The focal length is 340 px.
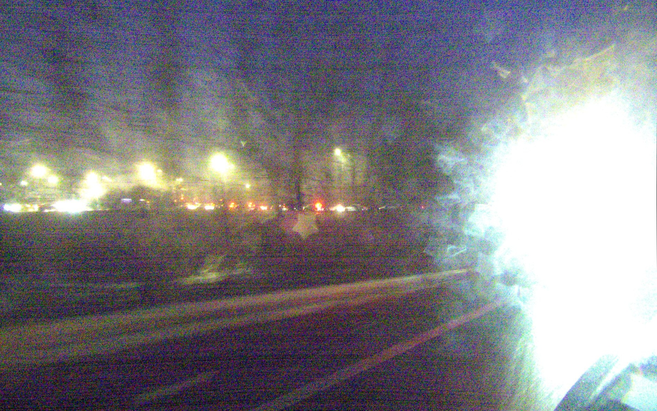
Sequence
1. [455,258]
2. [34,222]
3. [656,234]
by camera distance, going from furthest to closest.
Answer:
1. [656,234]
2. [455,258]
3. [34,222]

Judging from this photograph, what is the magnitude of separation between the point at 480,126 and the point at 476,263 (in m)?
10.5

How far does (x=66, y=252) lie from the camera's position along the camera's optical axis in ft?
34.9

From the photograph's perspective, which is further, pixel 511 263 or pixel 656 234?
pixel 656 234

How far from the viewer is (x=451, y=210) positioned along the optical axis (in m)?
13.9

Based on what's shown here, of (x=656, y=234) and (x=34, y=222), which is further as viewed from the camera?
(x=656, y=234)

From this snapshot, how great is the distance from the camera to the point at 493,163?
16.5 m

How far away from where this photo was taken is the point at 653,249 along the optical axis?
35.2ft

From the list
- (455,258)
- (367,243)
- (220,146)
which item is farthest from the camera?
(220,146)

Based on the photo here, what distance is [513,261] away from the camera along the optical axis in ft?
27.5

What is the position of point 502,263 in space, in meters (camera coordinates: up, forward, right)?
(-1.36, 7.77, 4.08)

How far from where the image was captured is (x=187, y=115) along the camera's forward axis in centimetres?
745

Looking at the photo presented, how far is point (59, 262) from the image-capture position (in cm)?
1128

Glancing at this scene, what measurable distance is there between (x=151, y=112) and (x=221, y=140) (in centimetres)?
743

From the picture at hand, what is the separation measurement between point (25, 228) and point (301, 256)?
5.90 m

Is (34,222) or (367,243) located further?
(367,243)

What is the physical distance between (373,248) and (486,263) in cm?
278

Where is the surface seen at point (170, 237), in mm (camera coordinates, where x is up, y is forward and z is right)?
(-975, 9576, -4326)

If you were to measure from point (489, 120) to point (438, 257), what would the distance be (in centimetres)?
1183

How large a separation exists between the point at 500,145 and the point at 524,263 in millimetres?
10834

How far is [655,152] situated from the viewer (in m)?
53.6

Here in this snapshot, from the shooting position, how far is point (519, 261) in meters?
8.25

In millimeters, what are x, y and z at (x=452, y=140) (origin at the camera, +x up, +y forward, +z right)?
(2321, 13428, 5096)
